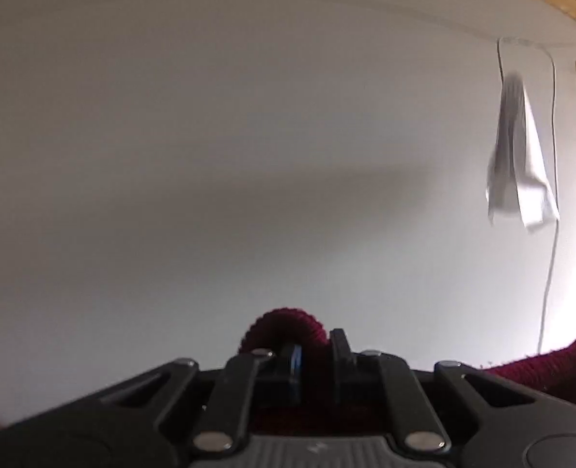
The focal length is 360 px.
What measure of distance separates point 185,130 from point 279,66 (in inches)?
9.44

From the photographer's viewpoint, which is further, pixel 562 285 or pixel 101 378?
pixel 562 285

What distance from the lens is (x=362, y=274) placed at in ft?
2.588

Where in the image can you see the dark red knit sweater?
[282, 328]

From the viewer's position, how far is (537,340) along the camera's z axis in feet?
2.865

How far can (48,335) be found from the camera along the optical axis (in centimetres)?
69.4

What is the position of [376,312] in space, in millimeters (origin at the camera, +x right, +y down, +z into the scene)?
(201, 179, 797)

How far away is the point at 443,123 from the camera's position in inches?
31.12

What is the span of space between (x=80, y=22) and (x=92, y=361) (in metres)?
0.778

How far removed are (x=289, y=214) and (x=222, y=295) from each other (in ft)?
0.723

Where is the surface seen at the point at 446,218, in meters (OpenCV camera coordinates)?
(0.376, -0.041, 0.809)

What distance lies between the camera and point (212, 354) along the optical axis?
2.466 feet

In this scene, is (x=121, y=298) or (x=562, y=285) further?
(x=562, y=285)

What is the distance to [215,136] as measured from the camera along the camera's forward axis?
2.363 ft

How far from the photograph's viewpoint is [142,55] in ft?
2.212

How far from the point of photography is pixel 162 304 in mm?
731

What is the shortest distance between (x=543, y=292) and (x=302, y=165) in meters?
0.791
